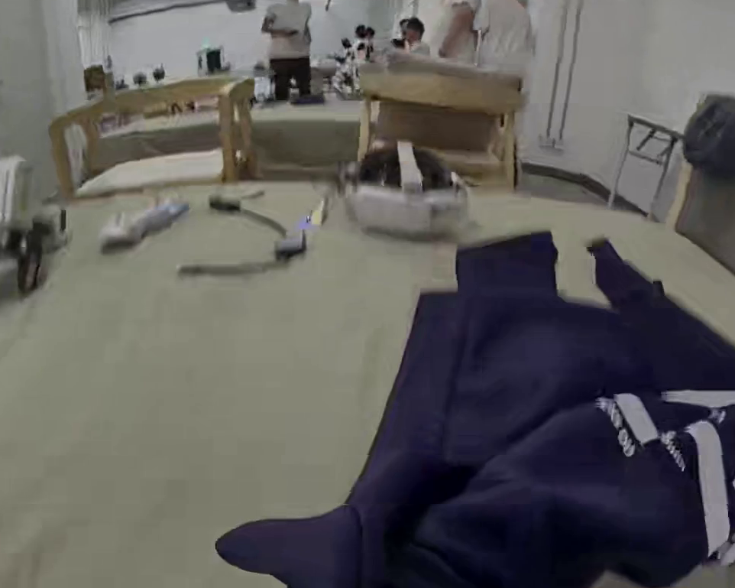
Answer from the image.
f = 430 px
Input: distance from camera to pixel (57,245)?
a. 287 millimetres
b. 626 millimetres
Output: b
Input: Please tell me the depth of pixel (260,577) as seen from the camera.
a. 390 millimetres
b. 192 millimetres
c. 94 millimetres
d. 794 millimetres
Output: b
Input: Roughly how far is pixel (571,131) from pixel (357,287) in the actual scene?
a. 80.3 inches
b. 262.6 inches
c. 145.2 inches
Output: c
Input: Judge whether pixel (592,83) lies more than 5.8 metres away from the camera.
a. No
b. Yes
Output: a
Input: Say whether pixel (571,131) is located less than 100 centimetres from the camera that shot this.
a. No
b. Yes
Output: a
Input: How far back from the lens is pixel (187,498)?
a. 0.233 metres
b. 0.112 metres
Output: a
